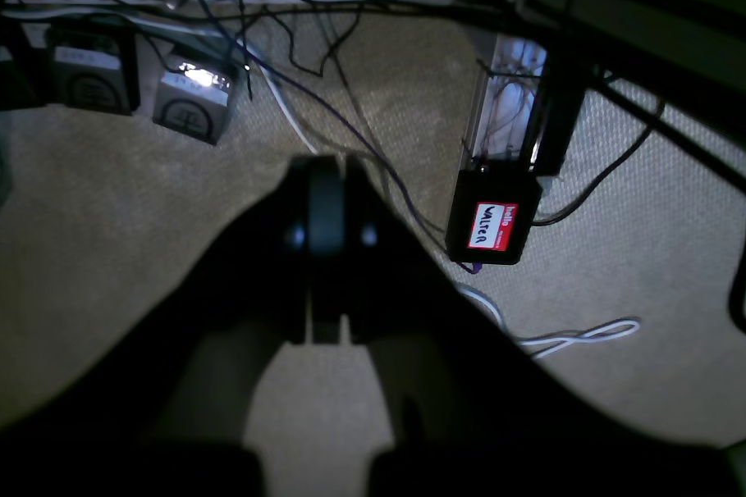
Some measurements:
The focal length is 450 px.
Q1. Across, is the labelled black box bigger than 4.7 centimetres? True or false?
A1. True

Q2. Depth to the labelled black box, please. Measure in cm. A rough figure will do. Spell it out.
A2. Sixty centimetres

